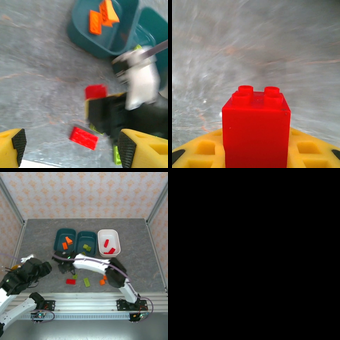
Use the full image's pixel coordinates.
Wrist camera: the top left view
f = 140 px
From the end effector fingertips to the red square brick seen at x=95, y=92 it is 17.1cm.
